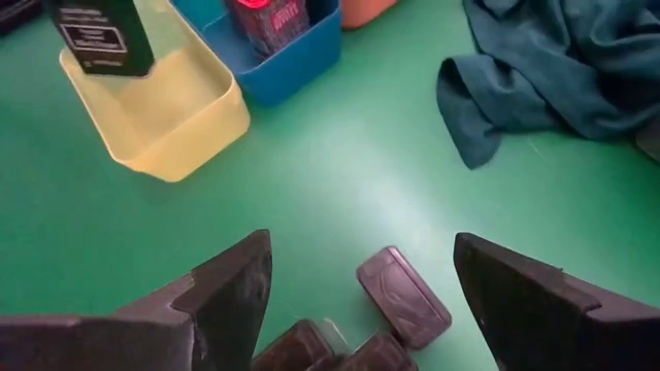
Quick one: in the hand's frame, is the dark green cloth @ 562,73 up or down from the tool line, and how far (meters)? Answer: 0.048 up
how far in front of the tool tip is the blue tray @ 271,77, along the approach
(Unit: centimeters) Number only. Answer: 24.6
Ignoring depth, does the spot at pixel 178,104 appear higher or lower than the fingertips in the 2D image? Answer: higher
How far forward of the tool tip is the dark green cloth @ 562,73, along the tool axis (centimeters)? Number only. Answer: 20.2
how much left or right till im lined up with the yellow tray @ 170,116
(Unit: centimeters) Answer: 19.6 to the left
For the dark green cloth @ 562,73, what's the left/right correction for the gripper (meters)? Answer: 0.185 to the right
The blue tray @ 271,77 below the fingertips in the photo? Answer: no
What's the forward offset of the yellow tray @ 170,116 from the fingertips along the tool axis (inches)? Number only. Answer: 11.4
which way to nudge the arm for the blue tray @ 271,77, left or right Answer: left
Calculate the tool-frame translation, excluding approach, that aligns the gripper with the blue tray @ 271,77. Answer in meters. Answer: 0.070 to the left, 0.042 up
